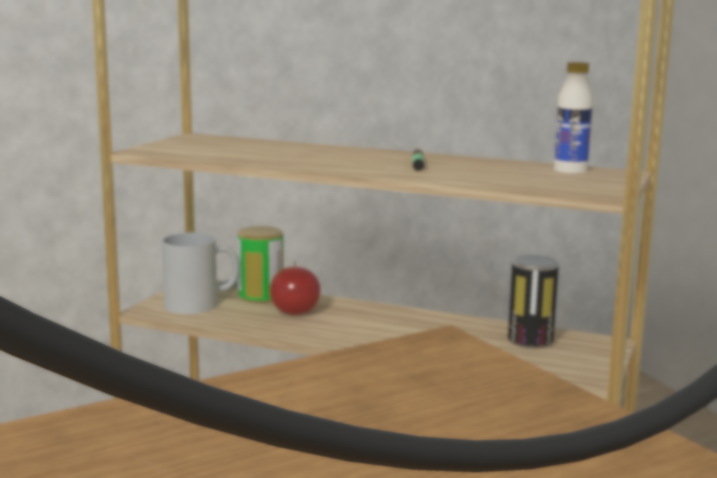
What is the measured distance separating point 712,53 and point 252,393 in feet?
7.982

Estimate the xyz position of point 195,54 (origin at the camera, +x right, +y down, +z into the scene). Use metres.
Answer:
(-0.426, -0.482, 2.597)

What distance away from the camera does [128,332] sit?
2712 mm

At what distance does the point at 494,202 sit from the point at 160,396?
2876mm

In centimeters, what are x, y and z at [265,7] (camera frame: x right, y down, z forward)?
(-24.7, -61.5, 263.9)

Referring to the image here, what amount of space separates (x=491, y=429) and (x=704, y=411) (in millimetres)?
2465

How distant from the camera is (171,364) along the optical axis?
2784 millimetres

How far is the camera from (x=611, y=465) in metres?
0.707

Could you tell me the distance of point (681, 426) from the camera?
2904 millimetres

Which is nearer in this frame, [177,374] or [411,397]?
[177,374]

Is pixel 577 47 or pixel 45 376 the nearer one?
pixel 45 376

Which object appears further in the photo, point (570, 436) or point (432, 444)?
point (570, 436)

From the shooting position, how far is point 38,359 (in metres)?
0.218

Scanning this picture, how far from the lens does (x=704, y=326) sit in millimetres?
3008

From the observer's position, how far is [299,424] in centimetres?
26.5

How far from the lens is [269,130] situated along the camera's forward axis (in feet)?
8.951

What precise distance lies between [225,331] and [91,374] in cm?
124.1

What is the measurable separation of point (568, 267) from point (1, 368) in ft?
5.774

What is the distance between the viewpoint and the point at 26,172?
2.504m

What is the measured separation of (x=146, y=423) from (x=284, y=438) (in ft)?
1.729

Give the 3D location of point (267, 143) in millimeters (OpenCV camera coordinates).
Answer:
(-142, -149, 1559)

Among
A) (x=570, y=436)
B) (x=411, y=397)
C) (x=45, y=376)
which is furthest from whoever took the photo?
(x=45, y=376)

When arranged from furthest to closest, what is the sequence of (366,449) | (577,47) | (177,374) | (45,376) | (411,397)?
(577,47) → (45,376) → (411,397) → (366,449) → (177,374)
